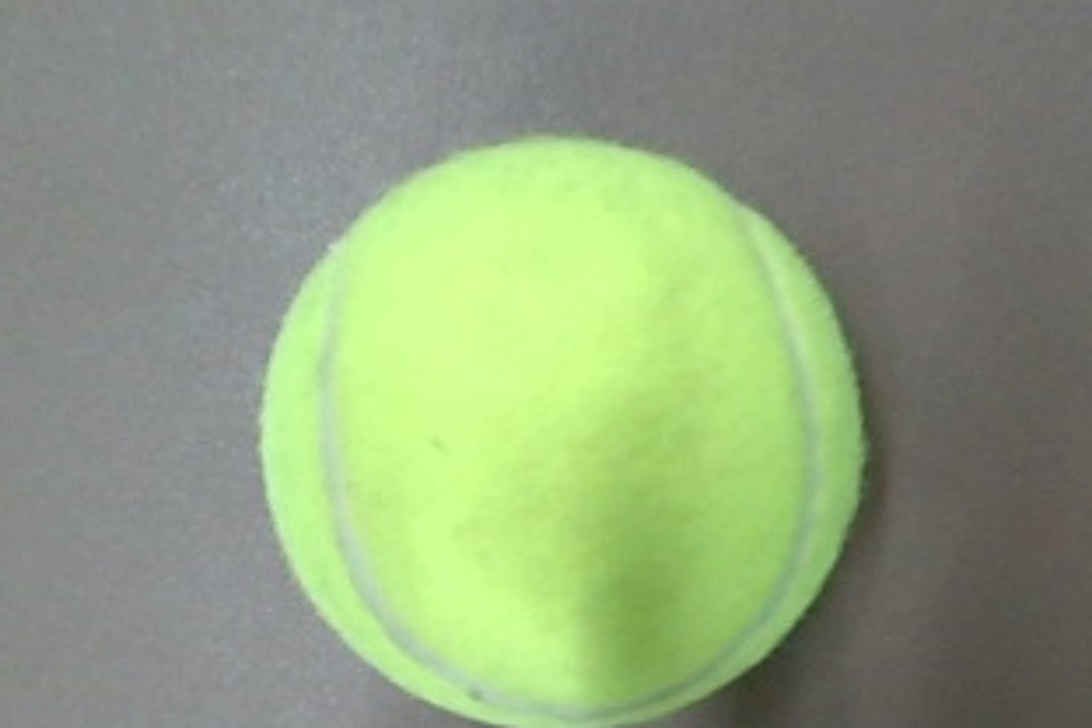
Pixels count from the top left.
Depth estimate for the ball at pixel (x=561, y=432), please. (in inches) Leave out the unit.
5.2
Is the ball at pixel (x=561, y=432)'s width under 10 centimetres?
yes
